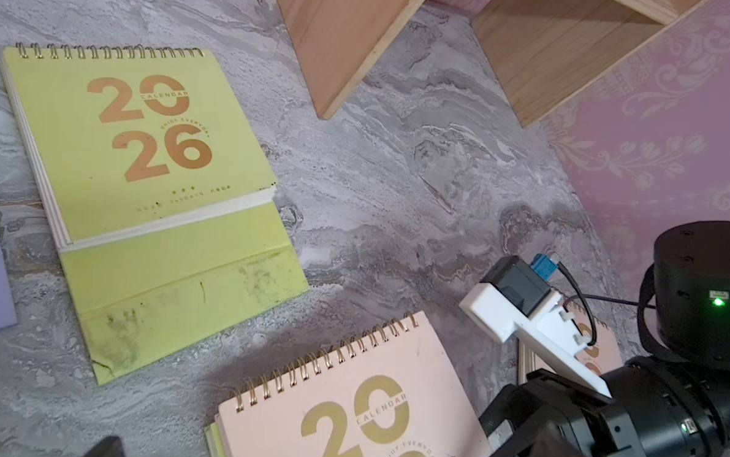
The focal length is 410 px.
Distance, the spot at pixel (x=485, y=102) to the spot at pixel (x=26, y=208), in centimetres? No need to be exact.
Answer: roughly 57 cm
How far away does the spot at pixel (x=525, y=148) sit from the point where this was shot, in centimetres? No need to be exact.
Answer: 64 cm, roughly.
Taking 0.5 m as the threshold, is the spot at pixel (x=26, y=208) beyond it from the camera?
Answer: Nope.
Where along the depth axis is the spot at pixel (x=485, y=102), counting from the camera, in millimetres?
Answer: Around 627 mm.
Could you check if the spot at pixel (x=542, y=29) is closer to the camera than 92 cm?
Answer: Yep.
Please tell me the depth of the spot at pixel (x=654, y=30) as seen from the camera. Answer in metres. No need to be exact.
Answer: Looks like 0.52 m.
